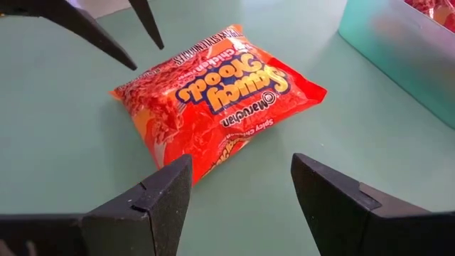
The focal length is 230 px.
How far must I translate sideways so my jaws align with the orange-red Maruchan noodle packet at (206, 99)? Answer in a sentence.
I'd say 2.5cm to the left.
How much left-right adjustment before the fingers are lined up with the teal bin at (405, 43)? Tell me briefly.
Roughly 15.2cm to the right for the teal bin at (405, 43).
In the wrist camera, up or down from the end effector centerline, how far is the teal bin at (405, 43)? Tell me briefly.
5.5cm up in the tool frame.
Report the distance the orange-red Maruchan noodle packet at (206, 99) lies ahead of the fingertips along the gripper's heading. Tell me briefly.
7.7cm.
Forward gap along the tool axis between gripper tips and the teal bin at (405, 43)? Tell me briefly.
Approximately 12.7cm.
